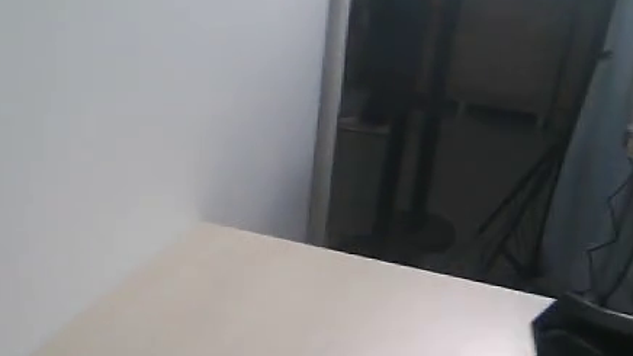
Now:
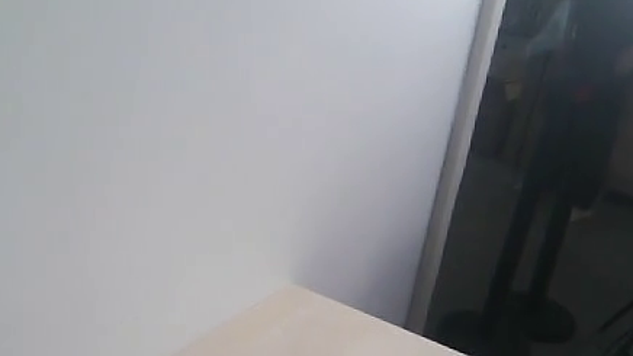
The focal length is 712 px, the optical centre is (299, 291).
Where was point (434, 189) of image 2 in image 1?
[314, 113]
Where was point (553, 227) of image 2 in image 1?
[425, 141]
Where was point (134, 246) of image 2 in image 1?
[41, 194]
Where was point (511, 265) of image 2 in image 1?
[392, 183]
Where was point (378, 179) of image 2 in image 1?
[261, 107]
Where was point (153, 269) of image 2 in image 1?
[62, 216]
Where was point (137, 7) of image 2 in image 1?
out of view
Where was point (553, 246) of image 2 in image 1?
[427, 159]
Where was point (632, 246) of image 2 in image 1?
[495, 151]
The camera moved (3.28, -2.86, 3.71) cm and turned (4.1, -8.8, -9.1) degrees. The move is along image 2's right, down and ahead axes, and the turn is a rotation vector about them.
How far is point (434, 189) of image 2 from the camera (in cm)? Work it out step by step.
In image 1: (314, 113)
Lens distortion: small
Corrected for the turn = (314, 113) rotated by (-4.1, 8.8, 9.1) degrees = (447, 177)
Disparity in x = 447 - 434 = 13 px
Pixels from centre = 447 - 299 = 148 px
Depth = (focal length * move right - pixels from centre * move ahead) / disparity = (712 * 3.28 - 148 * 3.71) / 13 = (2335.36 - 549.08) / 13 = 1786.28 / 13 = 137.4 cm
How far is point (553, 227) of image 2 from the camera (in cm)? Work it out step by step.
In image 1: (425, 141)
Lens distortion: small
Corrected for the turn = (425, 141) rotated by (-4.1, 8.8, 9.1) degrees = (558, 219)
Disparity in y = 219 - 227 = -8 px, too small to triangulate
Depth ≈ 248.7 cm
